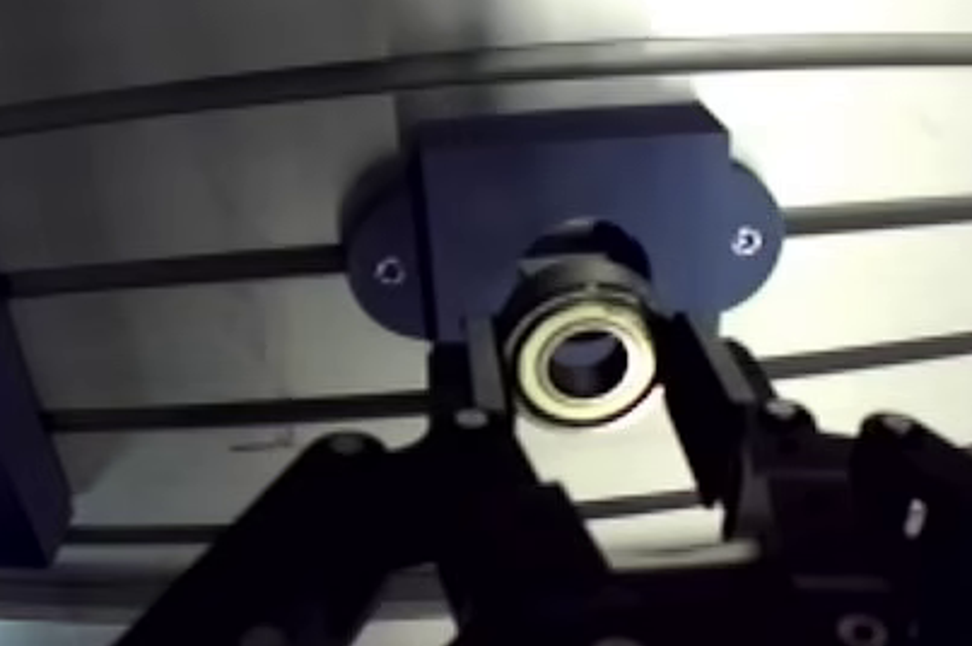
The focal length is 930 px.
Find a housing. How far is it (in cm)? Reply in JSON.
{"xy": [493, 196], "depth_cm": 21.9}
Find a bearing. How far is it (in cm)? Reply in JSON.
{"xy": [584, 357], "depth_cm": 17.9}
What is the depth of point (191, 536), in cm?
30.2
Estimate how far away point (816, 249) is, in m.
0.254
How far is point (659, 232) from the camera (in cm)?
22.3
